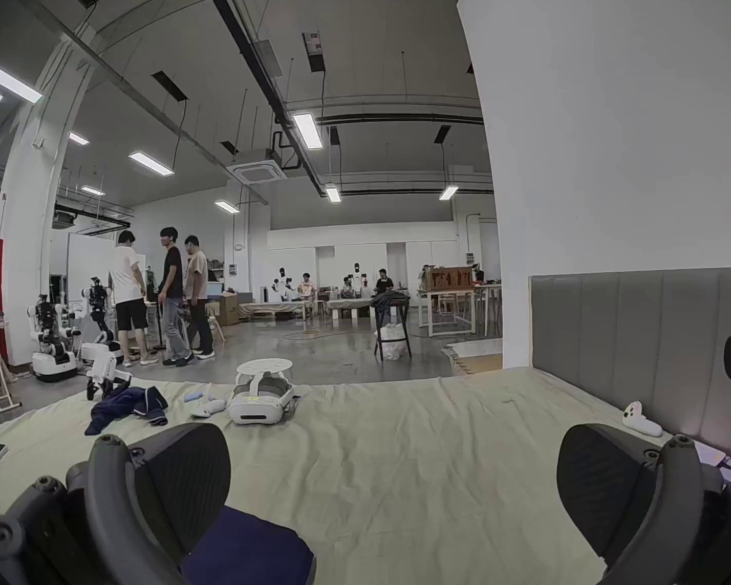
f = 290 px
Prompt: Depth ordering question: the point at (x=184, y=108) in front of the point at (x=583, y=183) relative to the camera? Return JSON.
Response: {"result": false}

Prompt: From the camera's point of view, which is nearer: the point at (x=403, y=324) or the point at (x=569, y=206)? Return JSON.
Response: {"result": "point at (x=569, y=206)"}

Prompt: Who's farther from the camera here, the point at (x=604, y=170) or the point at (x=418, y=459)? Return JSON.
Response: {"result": "point at (x=604, y=170)"}

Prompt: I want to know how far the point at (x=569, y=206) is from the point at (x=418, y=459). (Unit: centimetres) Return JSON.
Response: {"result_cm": 95.8}

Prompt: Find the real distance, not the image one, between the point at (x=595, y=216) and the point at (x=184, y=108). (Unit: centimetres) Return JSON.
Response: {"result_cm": 764.8}

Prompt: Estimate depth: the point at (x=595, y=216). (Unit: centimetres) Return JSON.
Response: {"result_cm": 70.6}

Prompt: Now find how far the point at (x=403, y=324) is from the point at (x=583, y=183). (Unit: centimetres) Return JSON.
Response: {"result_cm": 266.7}

